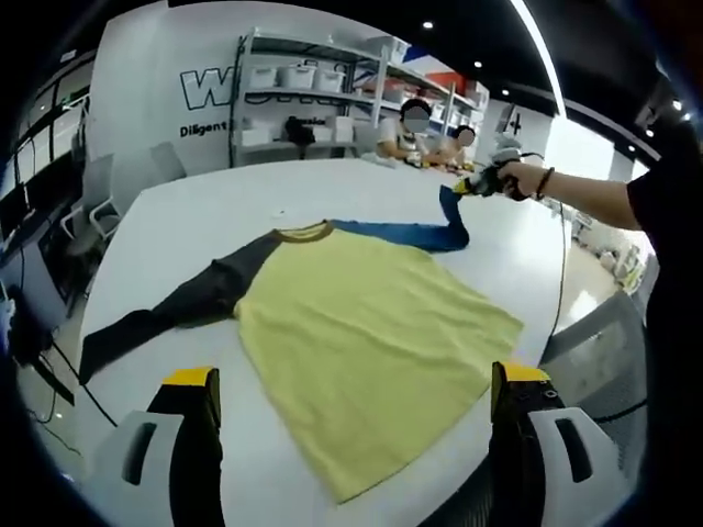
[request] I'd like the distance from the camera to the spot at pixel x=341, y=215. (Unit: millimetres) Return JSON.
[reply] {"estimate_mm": 555}
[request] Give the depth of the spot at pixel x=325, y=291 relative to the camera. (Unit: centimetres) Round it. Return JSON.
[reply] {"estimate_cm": 33}
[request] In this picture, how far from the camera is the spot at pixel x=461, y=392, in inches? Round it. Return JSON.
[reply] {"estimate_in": 8}
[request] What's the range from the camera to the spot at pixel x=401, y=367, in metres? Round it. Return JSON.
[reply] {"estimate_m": 0.24}
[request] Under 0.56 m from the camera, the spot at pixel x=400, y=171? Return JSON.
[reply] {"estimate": false}
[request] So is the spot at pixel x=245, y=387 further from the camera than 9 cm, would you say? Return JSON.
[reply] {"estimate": true}
